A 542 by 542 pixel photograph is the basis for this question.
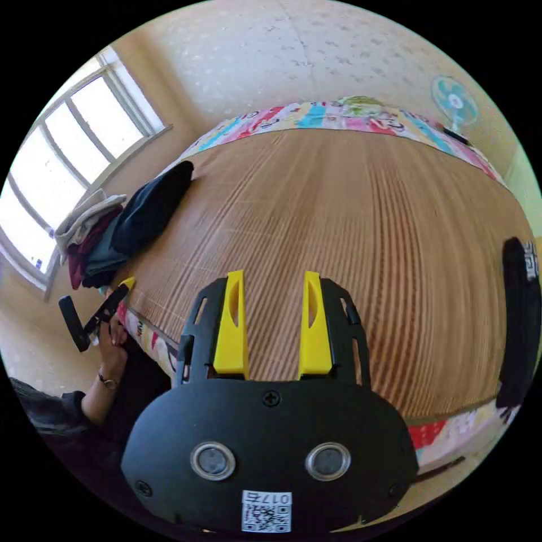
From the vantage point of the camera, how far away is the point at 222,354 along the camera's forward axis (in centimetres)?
6.5

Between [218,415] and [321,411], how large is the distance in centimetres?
3.4

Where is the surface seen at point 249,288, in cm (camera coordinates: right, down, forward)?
(-3.2, 1.5, 22.3)

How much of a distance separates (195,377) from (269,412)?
3.5cm

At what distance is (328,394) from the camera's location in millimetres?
45

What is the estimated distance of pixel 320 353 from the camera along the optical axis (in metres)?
0.066

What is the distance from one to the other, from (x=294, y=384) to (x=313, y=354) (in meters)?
0.021

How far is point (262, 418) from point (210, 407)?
18 millimetres

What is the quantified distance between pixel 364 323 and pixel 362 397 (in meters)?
0.139

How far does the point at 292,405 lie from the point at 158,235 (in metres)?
0.486

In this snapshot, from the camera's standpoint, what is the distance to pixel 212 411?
4.0 centimetres

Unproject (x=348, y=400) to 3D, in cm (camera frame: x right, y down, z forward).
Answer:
(2.7, 4.3, 4.2)

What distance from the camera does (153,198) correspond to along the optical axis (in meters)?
0.329

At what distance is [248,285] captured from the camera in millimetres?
226

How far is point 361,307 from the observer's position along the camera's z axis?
0.554 feet

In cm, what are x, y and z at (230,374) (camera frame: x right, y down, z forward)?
(-1.8, 4.1, 6.0)

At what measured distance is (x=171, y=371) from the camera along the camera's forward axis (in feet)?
0.689

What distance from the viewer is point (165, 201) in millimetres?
366
